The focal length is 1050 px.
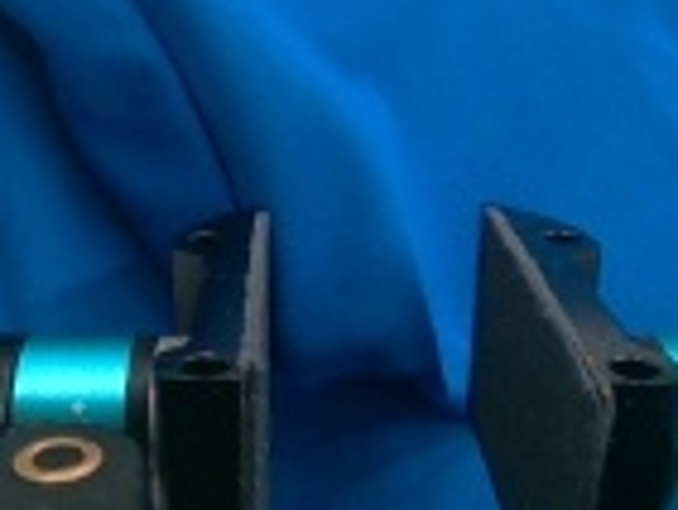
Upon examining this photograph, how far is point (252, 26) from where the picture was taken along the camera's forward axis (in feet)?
0.347

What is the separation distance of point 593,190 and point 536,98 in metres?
0.016

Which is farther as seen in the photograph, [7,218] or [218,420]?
[7,218]

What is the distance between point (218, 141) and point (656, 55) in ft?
0.316

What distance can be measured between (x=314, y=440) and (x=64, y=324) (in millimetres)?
28

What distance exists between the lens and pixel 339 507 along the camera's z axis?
102 millimetres

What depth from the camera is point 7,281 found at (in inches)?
3.88

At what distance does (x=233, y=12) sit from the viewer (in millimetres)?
105

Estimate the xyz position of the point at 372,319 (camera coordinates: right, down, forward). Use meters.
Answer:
(0.003, 0.007, 0.106)

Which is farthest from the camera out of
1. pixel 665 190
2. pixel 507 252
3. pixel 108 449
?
pixel 665 190

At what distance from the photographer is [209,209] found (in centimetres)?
10.5

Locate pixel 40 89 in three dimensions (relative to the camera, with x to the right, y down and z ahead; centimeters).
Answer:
(-3.2, -1.8, 11.1)

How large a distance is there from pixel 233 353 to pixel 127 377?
0.033 feet

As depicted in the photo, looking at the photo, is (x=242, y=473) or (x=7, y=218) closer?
(x=242, y=473)

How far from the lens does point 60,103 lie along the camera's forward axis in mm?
108

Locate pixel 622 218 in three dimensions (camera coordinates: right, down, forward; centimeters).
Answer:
(4.0, -0.5, 15.0)

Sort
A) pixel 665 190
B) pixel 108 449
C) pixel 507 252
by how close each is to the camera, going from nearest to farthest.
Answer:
pixel 108 449
pixel 507 252
pixel 665 190

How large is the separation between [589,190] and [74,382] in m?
0.092

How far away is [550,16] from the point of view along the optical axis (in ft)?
0.545

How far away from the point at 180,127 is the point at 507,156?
56 millimetres

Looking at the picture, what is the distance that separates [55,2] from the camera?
10.4 cm

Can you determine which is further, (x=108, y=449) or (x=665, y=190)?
(x=665, y=190)

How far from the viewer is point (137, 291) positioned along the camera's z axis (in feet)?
0.339
